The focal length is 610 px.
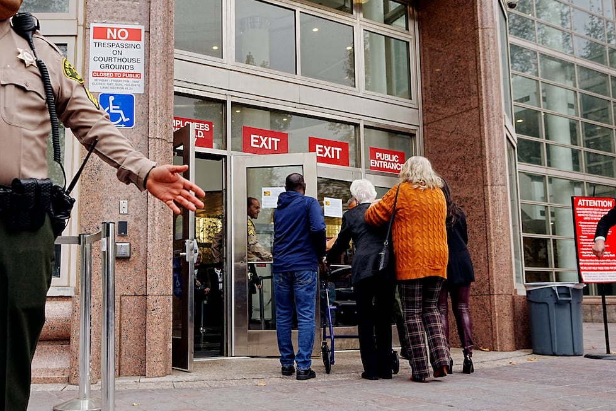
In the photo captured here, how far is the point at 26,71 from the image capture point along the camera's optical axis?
2211 millimetres

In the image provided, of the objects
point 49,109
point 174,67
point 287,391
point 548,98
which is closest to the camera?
point 49,109

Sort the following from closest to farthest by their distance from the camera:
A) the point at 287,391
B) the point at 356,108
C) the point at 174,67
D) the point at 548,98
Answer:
the point at 287,391
the point at 174,67
the point at 356,108
the point at 548,98

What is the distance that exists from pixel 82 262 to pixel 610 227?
548 cm

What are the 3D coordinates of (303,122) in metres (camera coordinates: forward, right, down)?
(9.11, -0.08, -1.22)

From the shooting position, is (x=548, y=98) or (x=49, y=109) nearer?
(x=49, y=109)

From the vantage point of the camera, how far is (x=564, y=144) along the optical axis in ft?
47.1

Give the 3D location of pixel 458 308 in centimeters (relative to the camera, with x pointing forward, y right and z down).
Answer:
(717, 169, 118)

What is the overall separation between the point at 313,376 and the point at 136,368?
1.72 m

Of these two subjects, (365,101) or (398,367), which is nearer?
(398,367)

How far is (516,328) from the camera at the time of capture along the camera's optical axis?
8.97m

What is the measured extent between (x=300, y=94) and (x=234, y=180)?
5.96 feet

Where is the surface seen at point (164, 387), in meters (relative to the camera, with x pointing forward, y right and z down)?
(5.26, -1.27, 1.60)

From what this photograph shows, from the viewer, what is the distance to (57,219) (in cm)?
226

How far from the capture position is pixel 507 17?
12.0 meters

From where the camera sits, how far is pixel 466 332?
6.92 meters

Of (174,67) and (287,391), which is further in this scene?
(174,67)

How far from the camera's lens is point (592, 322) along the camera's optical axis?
1487cm

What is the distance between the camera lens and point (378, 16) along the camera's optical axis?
1019 centimetres

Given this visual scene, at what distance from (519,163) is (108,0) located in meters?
9.48

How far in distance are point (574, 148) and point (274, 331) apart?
986cm

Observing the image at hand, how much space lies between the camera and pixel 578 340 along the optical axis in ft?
27.1

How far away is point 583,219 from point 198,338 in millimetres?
5569
